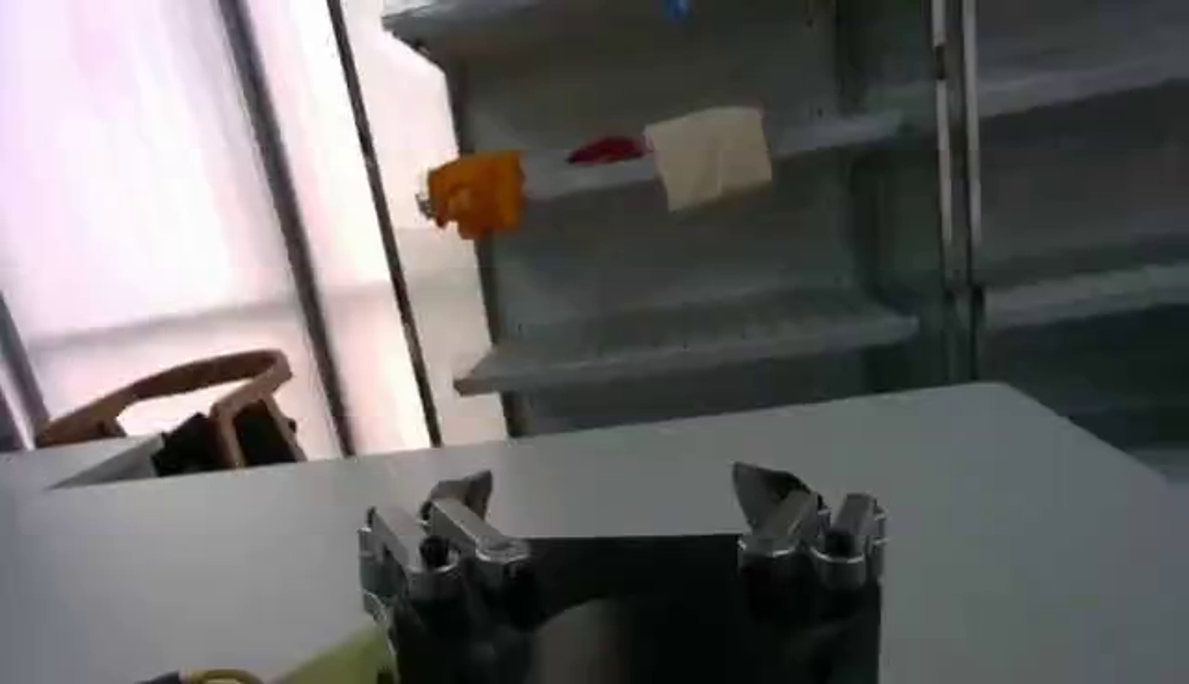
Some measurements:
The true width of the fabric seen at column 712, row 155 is 19 cm.
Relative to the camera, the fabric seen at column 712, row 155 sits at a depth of 108 cm.
